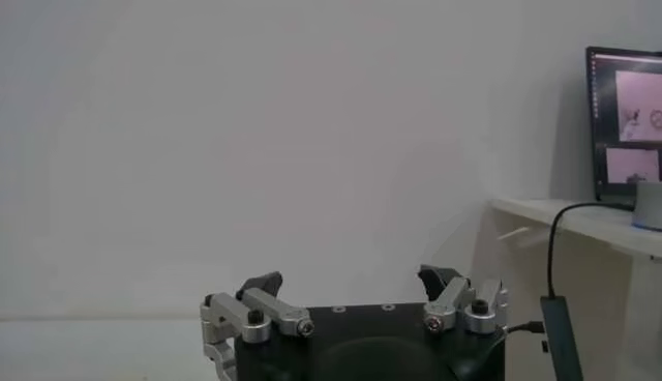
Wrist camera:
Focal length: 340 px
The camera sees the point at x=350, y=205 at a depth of 597 millimetres.
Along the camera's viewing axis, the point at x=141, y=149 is 545 millimetres out.
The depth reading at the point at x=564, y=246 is 543 millimetres.
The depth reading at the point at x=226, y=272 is 585 millimetres.
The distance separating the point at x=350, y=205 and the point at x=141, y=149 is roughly 355 millimetres.
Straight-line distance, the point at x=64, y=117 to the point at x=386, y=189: 529 millimetres.
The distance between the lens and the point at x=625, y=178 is 545 millimetres.
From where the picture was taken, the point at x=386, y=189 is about 601 millimetres away.
